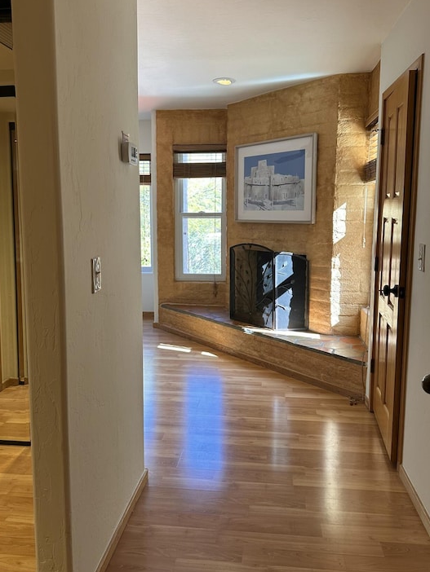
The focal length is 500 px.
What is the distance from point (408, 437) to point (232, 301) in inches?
114

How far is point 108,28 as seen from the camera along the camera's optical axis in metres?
1.91

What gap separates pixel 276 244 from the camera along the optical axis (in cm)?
492

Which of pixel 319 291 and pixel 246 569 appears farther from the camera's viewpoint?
pixel 319 291

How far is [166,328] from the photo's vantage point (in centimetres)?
590

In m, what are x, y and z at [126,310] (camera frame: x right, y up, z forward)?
(-0.40, -0.11, 2.28)

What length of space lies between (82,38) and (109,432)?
1472 millimetres

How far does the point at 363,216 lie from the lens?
13.9ft

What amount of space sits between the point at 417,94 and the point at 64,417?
2229mm

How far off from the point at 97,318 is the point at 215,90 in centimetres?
350

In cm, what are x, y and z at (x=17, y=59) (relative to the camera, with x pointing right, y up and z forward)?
(-56, 65, 141)

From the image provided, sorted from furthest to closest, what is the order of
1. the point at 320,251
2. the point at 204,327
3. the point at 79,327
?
the point at 204,327 → the point at 320,251 → the point at 79,327

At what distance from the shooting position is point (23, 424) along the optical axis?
325 cm

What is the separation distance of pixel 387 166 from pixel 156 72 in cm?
208

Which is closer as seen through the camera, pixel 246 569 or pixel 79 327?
pixel 79 327

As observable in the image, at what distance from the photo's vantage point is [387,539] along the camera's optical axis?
2224 mm

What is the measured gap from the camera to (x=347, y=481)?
2698mm

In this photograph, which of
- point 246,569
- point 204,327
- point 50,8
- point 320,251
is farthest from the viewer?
point 204,327

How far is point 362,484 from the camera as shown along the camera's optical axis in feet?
8.77

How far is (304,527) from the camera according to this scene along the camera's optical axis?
2307mm

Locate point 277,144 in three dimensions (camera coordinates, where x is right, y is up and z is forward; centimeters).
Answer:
(59, 134, 475)

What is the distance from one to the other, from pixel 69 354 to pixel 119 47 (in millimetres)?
1304

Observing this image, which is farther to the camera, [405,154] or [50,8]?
[405,154]
